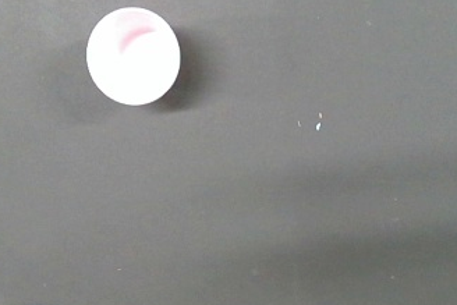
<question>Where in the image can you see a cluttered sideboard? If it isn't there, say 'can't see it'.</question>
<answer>can't see it</answer>
<question>At which pixel can you see the cup, and how far away, in cm? If it isn't there, say 'can't see it'.</question>
<answer>x=131, y=56, 48.9 cm</answer>
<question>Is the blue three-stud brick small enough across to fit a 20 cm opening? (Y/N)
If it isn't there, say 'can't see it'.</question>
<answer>can't see it</answer>
